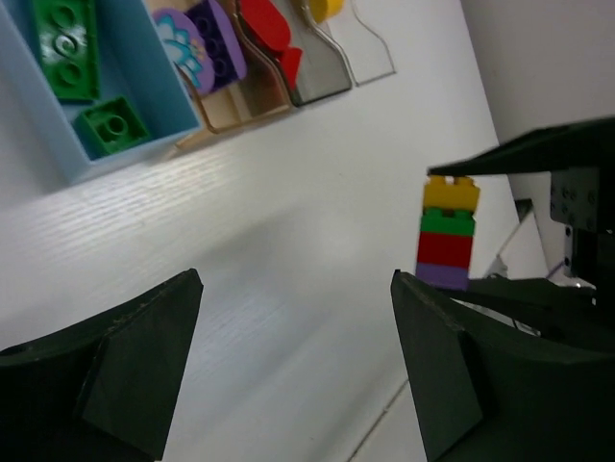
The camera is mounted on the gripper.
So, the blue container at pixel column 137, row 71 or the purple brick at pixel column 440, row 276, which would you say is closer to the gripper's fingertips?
the purple brick

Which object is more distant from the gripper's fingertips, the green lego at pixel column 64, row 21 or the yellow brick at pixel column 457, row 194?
the green lego

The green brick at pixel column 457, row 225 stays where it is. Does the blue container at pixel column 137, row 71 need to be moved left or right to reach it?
right

